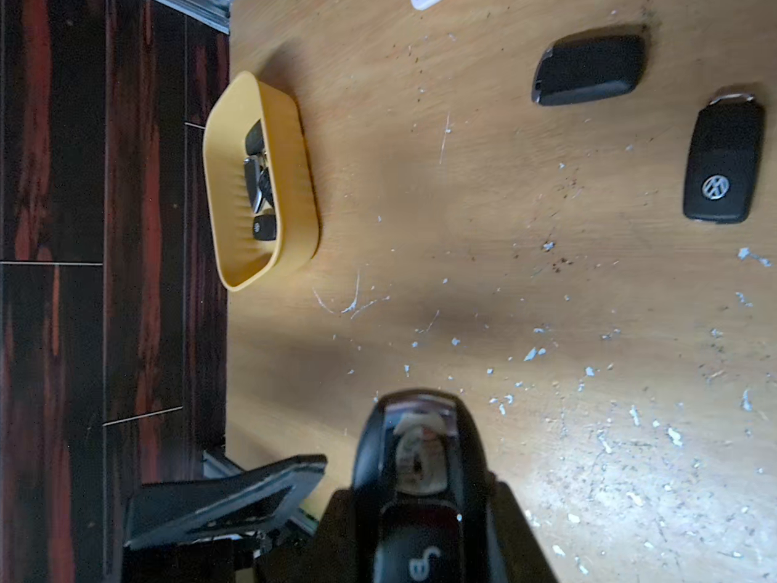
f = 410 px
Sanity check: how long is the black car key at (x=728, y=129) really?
7.0 cm
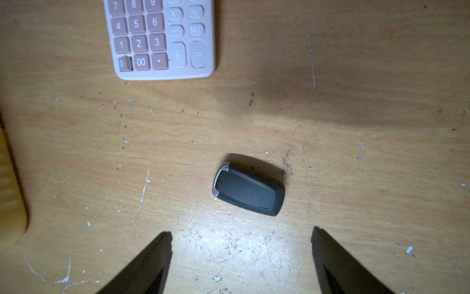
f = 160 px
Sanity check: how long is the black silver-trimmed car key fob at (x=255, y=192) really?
7.3 cm
